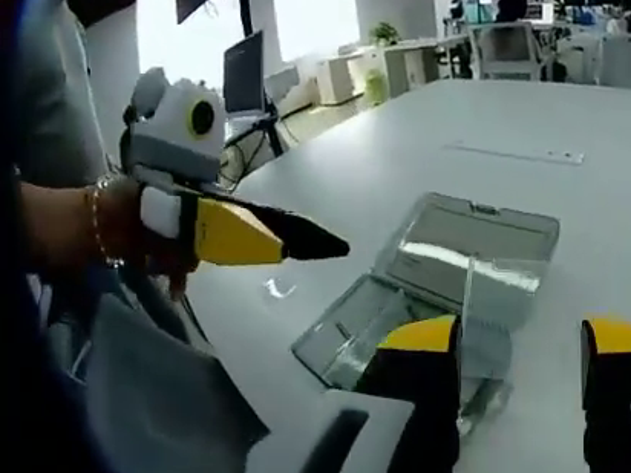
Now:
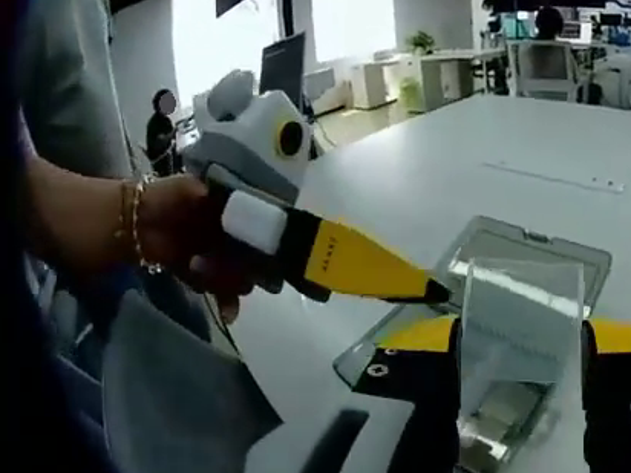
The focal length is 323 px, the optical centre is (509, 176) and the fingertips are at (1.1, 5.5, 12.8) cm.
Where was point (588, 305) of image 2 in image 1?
[539, 275]
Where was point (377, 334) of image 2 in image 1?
[331, 316]
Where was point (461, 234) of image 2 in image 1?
[411, 212]
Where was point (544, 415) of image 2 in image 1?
[499, 389]
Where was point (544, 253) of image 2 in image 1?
[491, 224]
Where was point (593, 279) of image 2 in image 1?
[542, 247]
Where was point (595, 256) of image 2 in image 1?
[542, 223]
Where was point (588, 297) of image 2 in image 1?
[539, 267]
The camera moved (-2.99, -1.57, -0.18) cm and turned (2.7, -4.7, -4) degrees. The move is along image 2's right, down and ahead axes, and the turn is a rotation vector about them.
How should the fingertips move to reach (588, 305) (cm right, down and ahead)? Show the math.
Match in image 1: (539, 275)
Lens distortion: too large to triangulate
Estimated depth ≈ 27.0 cm
Right of the camera ≈ 7.2 cm
Down from the camera ≈ 11.7 cm
From the fingertips = (right, down, depth) − fingertips = (7.2, 11.7, 27.0) − (1.1, 5.5, 12.8) = (6.1, 6.2, 14.2) cm
Between the fingers? no
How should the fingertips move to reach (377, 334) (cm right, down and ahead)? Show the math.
Match in image 1: (331, 316)
Lens distortion: too large to triangulate
Estimated depth ≈ 25.4 cm
Right of the camera ≈ -12.2 cm
Down from the camera ≈ 14.6 cm
From the fingertips = (right, down, depth) − fingertips = (-12.2, 14.6, 25.4) − (1.1, 5.5, 12.8) = (-13.3, 9.1, 12.6) cm
Between the fingers? no
